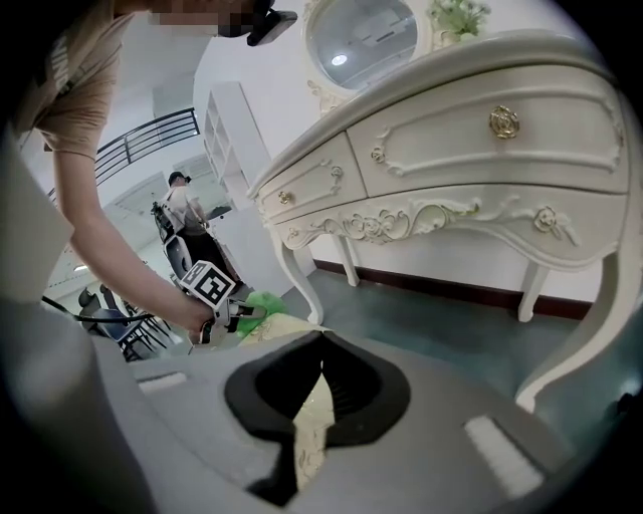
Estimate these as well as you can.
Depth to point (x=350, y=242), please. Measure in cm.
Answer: 98.1 cm
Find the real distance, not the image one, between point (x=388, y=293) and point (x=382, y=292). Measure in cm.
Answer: 4.1 cm
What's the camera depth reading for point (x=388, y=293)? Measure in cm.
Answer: 85.2 cm
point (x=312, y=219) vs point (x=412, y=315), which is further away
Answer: Point (x=412, y=315)
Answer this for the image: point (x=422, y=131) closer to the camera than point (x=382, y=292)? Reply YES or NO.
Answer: YES
